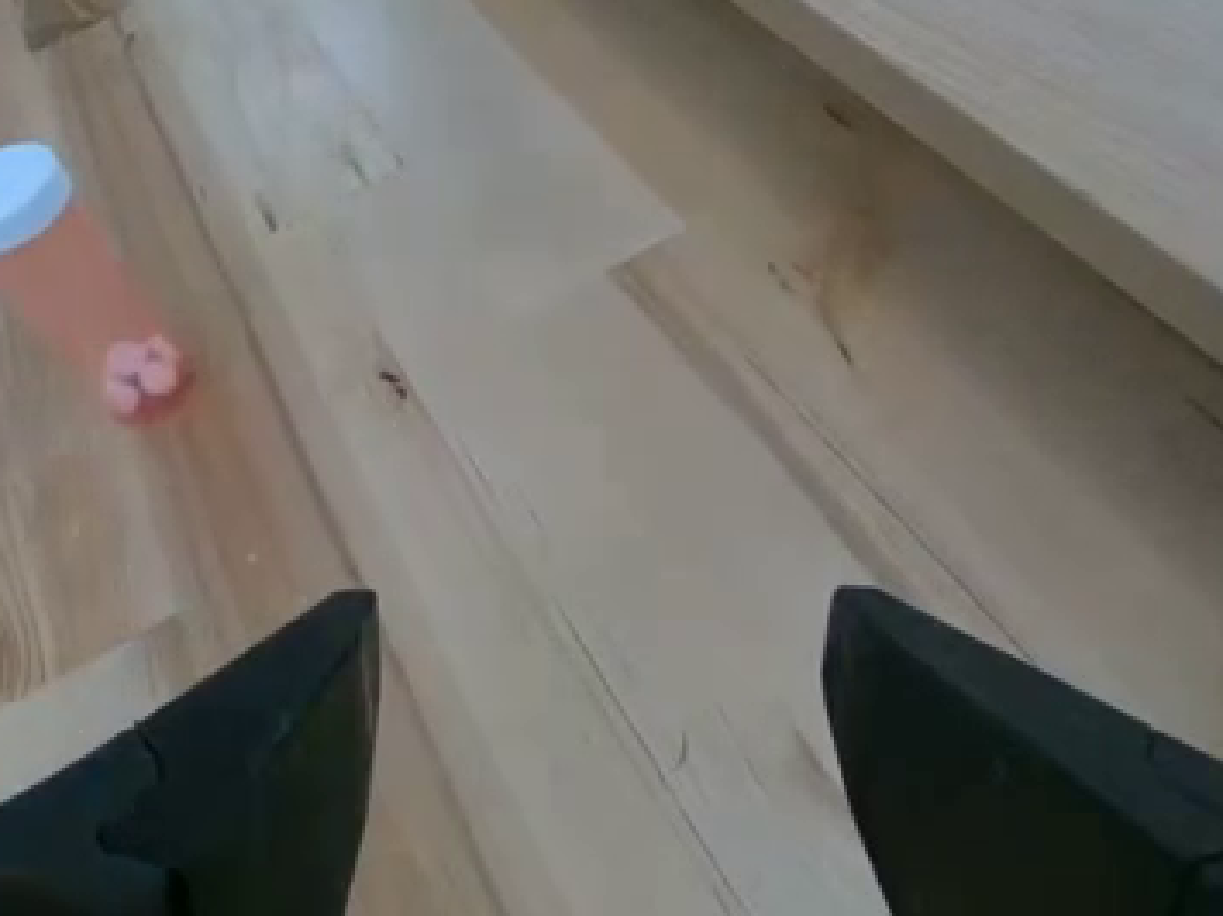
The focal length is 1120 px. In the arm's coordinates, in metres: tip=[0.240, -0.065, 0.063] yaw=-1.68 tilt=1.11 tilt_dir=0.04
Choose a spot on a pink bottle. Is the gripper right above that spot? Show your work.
Pink bottle: pixel (15, 229)
Spot straight below the gripper: (724, 892)
Gap right in the picture ≈ -0.113 m
Gap up in the picture ≈ 0.116 m
Picture right, in the arm's axes = (cos(yaw), sin(yaw)) = (cos(-1.68), sin(-1.68)) = (-0.109, -0.994)
Picture up, in the arm's axes = (-sin(yaw), cos(yaw)) = (0.994, -0.109)
Move = gap right × picture right + gap up × picture up = -0.113 × (-0.109, -0.994) + 0.116 × (0.994, -0.109) = (0.128, 0.100) m
New position = tip + move = (0.240, -0.065) + (0.128, 0.100) = (0.368, 0.035) m
Distance to move = √(0.128² + 0.100²) = 0.162 m
Lined up (within 0.02 m)? 0.162 ≥ 0.02, so no
